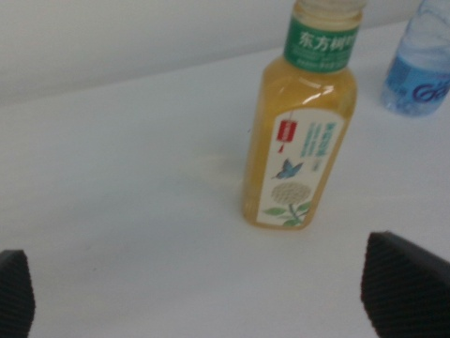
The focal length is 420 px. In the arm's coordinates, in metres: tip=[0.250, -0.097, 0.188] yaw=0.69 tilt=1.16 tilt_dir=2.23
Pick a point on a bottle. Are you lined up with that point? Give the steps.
Bottle: at (307, 97)
Spot straight below the gripper: below the image
Error right in the image ~ 0.077 m
Error up in the image ~ 0.149 m
Image right, in the arm's axes = (cos(yaw), sin(yaw)) = (cos(0.69), sin(0.69)) = (0.771, 0.637)
Image up, in the arm's axes = (-sin(yaw), cos(yaw)) = (-0.637, 0.771)
Move = error right * image right + error up * image up = 0.077 * (0.771, 0.637) + 0.149 * (-0.637, 0.771) = (-0.036, 0.164) m
New position = tip + move = (0.250, -0.097) + (-0.036, 0.164) = (0.214, 0.067) m
Length of the move = sqrt((-0.036)**2 + 0.164**2) = 0.168 m
Lined up (within 0.02 m)? 0.168 >= 0.02, so no
